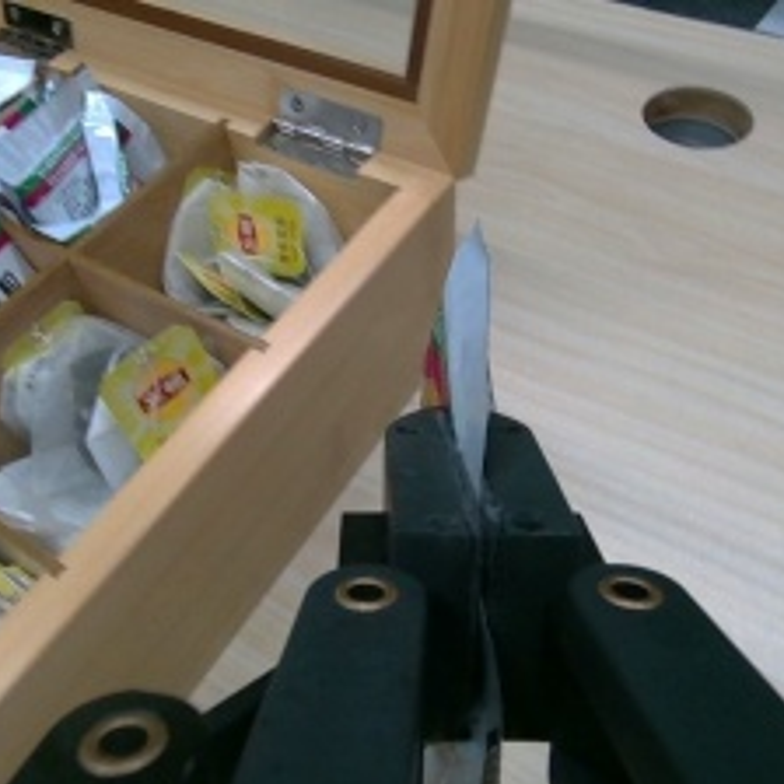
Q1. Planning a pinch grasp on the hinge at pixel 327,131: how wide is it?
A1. 0.019 m.

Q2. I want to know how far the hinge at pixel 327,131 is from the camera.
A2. 0.238 m.

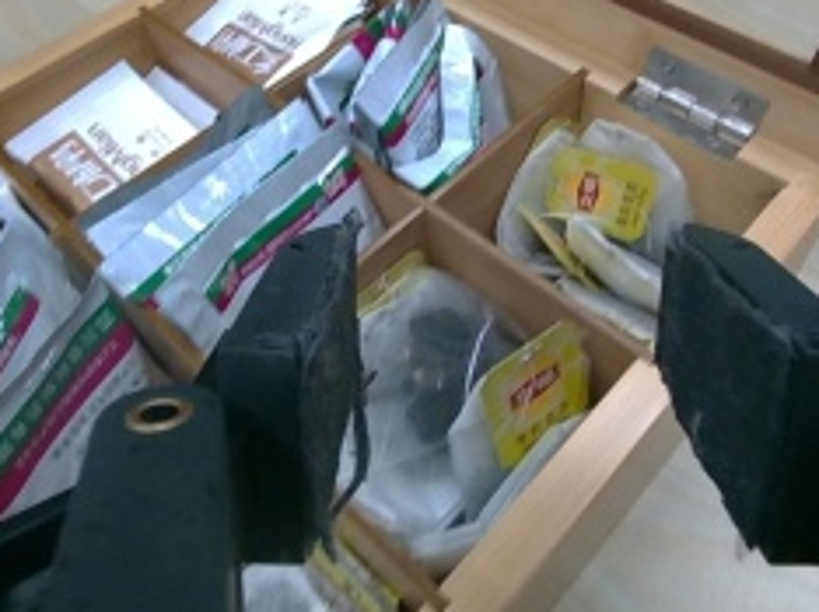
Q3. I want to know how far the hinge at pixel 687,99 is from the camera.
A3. 0.223 m.

